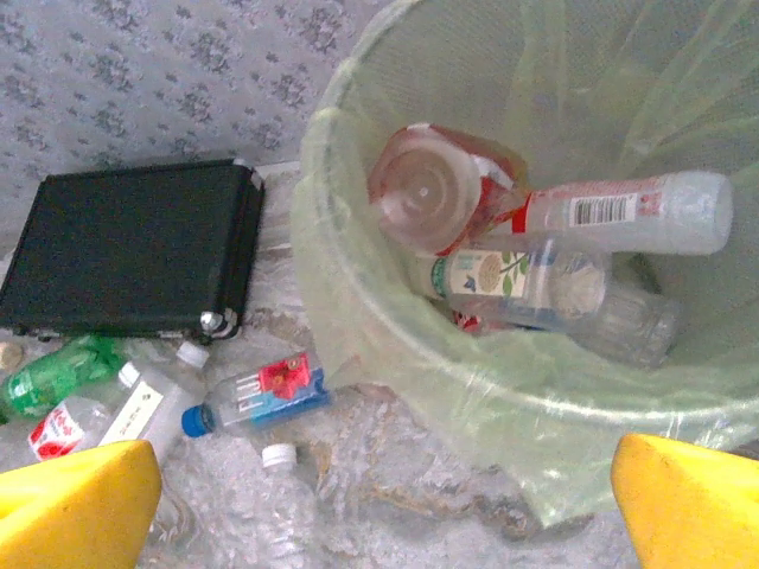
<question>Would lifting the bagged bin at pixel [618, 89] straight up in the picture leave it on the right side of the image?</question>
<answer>Yes.</answer>
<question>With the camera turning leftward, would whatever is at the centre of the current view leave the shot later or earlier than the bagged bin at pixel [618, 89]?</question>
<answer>Later.</answer>
